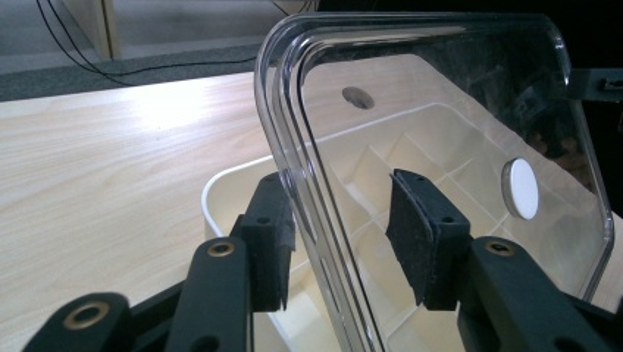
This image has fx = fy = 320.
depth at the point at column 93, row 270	21.0 centimeters
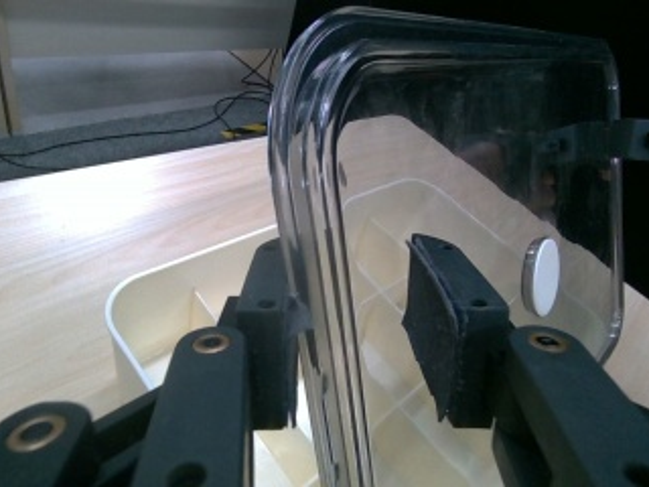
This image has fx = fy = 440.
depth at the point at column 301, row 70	8.6 centimeters
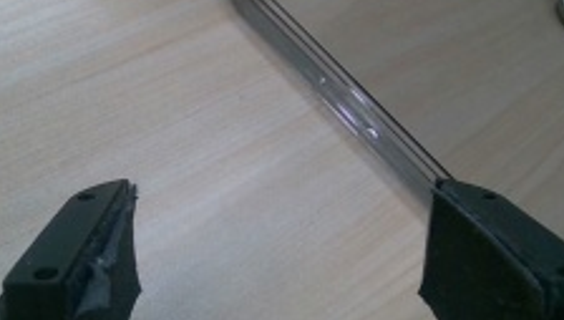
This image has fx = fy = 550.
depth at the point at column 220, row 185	16.0 centimeters
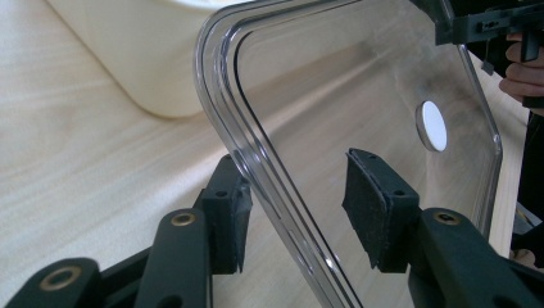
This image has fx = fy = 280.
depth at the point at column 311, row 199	16.9 centimeters
